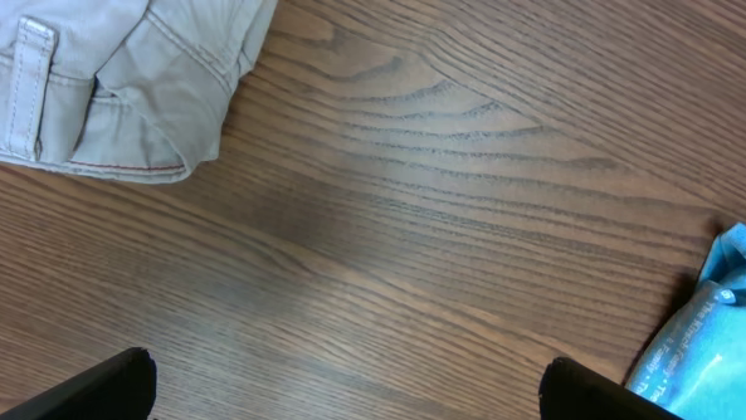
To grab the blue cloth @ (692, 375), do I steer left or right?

right

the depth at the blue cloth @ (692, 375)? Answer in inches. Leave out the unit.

10.4

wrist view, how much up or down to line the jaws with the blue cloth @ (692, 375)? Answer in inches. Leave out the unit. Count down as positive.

5.1

